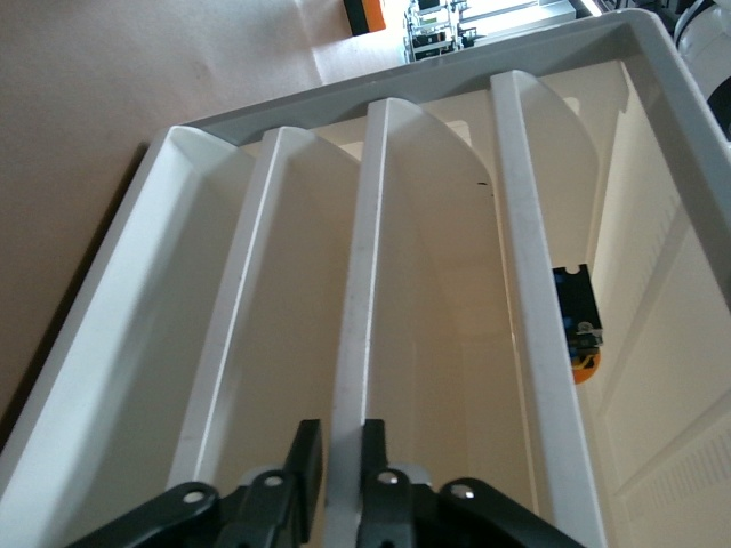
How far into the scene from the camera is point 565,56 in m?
0.220

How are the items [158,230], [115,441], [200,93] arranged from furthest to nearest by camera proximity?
1. [200,93]
2. [158,230]
3. [115,441]

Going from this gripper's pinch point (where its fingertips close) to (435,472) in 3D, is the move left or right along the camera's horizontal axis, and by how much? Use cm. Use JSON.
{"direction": "right", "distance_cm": 4.9}

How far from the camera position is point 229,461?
0.571 feet

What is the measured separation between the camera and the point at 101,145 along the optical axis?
24.5cm

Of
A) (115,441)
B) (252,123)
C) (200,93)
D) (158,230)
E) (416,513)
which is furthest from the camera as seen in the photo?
(200,93)

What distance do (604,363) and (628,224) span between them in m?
0.141

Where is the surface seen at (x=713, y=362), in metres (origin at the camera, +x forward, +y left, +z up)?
(0.183, -0.144, -0.035)

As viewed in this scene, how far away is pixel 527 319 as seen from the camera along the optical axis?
0.499 ft

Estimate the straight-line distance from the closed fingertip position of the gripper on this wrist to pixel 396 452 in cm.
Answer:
3.7

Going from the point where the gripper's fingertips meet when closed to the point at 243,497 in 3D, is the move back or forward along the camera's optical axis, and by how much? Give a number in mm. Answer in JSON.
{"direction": "back", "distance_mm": 53}

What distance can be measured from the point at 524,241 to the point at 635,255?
0.125 m

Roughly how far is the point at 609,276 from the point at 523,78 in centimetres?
15.8

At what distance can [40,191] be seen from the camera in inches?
8.22

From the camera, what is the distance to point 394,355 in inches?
7.80

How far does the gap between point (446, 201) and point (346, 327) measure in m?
0.131

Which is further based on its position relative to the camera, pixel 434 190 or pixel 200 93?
pixel 200 93

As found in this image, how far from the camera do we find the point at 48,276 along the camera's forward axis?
208 millimetres

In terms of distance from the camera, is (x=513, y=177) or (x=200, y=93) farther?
(x=200, y=93)

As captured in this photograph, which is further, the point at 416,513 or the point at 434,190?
the point at 434,190

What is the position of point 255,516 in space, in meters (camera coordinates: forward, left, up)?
(0.098, 0.025, -0.053)

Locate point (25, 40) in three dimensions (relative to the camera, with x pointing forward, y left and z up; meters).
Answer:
(0.210, 0.164, 0.114)

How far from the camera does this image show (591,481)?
0.398 ft

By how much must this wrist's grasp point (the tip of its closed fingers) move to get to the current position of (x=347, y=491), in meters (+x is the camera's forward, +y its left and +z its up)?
(-0.025, -0.004, -0.005)

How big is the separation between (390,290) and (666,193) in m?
0.134

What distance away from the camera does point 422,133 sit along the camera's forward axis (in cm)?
24.9

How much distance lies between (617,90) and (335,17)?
24.55 inches
